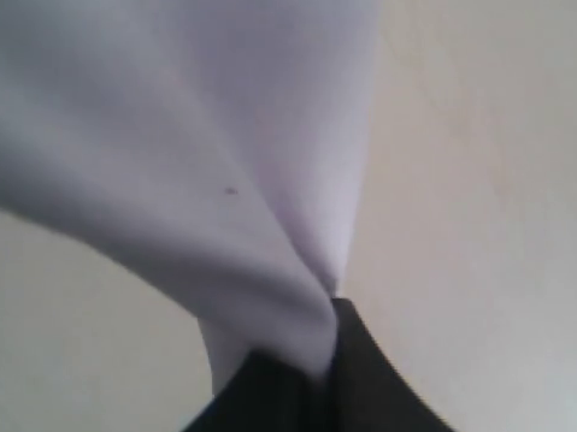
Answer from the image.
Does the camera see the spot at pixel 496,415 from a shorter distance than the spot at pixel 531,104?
no
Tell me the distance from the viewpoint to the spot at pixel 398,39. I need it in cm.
roughly 19.5 centimetres
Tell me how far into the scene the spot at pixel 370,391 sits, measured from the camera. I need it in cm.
roughly 8.4 centimetres
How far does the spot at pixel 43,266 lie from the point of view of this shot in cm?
roughly 21.9 centimetres
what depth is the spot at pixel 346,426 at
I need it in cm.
roughly 7.6 centimetres
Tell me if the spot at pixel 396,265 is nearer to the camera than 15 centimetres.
no
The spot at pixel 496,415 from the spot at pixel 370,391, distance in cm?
roughly 17.1 centimetres
